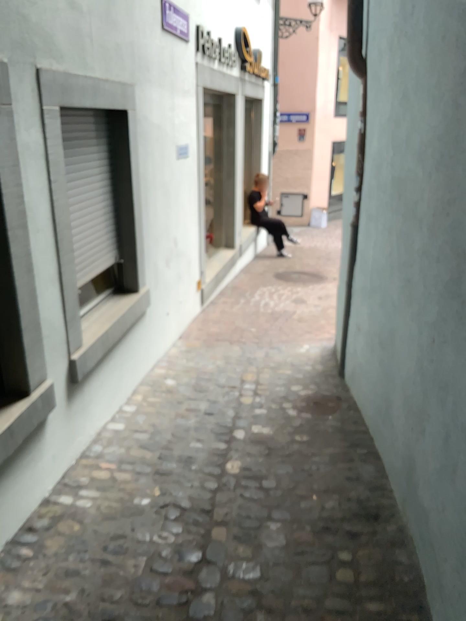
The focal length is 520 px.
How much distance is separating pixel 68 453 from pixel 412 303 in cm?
183

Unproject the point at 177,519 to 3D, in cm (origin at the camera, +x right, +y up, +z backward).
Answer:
(-24, -96, -231)

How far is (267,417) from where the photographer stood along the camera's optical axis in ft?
10.6

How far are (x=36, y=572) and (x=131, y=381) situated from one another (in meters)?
1.65

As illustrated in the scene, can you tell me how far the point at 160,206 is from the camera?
4047mm

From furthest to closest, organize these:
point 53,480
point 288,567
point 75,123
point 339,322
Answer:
point 339,322
point 75,123
point 53,480
point 288,567

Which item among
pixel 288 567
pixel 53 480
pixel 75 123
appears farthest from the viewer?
pixel 75 123

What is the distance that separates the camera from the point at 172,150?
4.30 m

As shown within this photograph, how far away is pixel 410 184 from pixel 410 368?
2.51ft

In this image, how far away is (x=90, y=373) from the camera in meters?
2.87

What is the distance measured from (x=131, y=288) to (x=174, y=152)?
1451 mm

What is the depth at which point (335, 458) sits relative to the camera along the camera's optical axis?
2.77 metres

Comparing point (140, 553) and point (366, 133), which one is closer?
point (140, 553)

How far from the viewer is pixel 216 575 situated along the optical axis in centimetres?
200

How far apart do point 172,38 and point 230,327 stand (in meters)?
2.50

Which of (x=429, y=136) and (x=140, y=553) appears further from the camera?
(x=140, y=553)

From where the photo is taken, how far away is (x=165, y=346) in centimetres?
432

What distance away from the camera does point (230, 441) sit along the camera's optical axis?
2963 mm

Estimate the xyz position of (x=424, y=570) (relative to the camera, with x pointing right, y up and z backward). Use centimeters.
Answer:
(69, -96, -187)

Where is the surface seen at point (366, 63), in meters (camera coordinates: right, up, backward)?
(0.74, 1.32, -2.85)

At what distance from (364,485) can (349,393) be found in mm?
965

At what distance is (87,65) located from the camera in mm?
2619

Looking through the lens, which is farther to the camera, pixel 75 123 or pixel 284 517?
pixel 75 123
